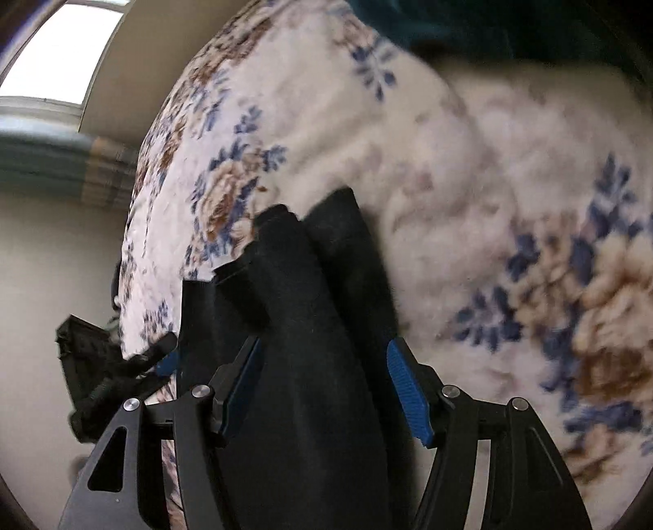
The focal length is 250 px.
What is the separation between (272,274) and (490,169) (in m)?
0.174

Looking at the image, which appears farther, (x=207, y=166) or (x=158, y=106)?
(x=158, y=106)

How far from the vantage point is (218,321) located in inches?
9.63

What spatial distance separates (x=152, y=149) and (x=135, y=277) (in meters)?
0.493

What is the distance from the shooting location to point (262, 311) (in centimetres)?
21.3

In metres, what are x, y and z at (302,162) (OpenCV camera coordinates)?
(-0.023, -0.106, 0.226)

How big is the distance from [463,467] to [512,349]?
0.113m

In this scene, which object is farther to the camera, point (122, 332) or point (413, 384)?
point (122, 332)

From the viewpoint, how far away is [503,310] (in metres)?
0.126

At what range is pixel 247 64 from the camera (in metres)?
0.334

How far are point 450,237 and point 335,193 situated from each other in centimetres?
8.9

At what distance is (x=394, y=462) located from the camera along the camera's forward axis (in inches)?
5.91

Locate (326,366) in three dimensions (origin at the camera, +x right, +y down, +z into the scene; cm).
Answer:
(0.0, 6.2, 16.1)

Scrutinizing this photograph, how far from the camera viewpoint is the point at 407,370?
0.088 metres

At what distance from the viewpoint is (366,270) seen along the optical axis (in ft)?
0.554

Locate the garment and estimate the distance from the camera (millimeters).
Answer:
(310, 326), 171 millimeters

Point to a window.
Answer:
[61, 53]

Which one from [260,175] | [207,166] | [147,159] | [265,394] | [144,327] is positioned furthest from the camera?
[147,159]

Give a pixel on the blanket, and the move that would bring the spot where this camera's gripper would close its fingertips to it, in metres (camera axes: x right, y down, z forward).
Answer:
(469, 163), offset (0.095, -0.111, 0.010)

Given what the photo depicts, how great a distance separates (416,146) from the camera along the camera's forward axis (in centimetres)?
16.3
